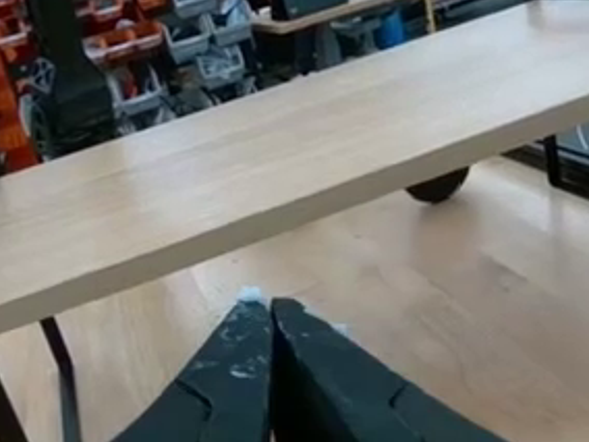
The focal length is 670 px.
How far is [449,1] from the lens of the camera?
108.37 inches

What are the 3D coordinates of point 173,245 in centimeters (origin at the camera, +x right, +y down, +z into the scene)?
(-4.7, 0.9, 25.1)

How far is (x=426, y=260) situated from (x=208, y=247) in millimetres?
274

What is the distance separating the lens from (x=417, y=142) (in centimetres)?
29.1

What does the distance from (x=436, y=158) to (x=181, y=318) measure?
277mm

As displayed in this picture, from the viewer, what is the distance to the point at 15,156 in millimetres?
2444

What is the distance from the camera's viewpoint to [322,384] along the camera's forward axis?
7.5cm

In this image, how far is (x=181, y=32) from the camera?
2356mm

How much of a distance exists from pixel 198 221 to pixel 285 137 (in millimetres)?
92

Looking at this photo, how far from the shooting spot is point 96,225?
287 mm

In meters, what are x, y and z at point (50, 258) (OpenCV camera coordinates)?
(-0.100, 0.015, 0.263)

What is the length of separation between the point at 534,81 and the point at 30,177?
280 mm

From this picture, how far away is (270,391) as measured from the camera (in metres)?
0.08

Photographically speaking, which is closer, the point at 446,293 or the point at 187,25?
the point at 446,293

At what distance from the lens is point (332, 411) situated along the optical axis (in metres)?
0.07

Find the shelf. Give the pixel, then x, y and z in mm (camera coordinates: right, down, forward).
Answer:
[403, 102], at (53, -60, 349)

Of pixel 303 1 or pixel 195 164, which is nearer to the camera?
pixel 195 164

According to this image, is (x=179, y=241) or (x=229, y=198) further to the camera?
(x=229, y=198)
